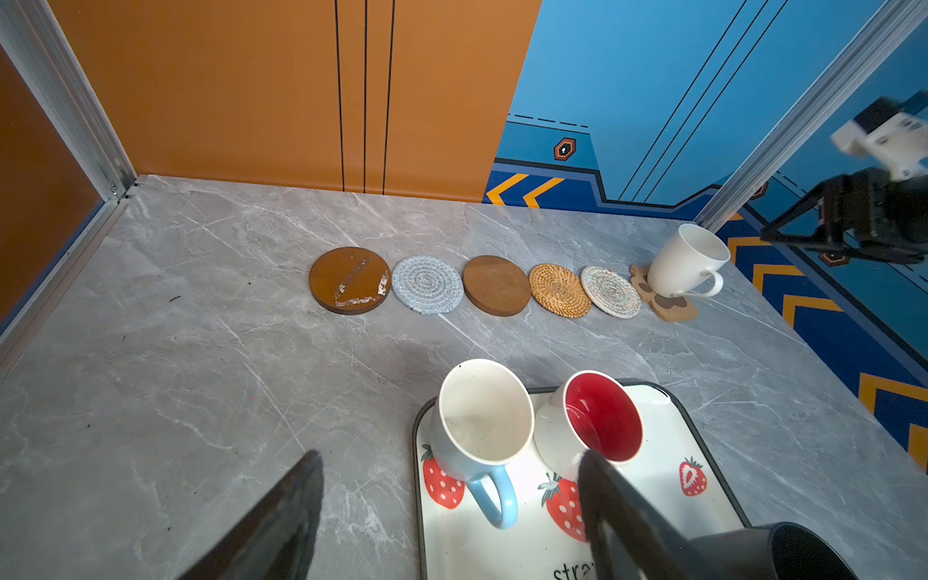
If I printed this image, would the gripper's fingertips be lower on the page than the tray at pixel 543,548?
No.
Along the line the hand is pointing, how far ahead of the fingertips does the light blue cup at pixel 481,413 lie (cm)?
18.8 cm along the approach axis.
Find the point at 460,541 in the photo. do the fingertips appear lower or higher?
The fingertips are higher in the photo.
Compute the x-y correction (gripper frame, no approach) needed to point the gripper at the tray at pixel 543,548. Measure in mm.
To center the tray at pixel 543,548 on the tool axis, the gripper moves 88 mm right and 260 mm down.
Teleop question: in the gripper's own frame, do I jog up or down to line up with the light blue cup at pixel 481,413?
Move down.
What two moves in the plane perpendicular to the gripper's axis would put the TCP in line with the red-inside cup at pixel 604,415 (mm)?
The gripper should go 173 mm right and 198 mm down.
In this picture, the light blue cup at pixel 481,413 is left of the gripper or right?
Right, that's it.
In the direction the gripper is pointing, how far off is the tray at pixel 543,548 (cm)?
About 10.8 cm, forward only.
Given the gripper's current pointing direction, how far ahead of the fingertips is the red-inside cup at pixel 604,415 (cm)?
Looks like 20.0 cm.
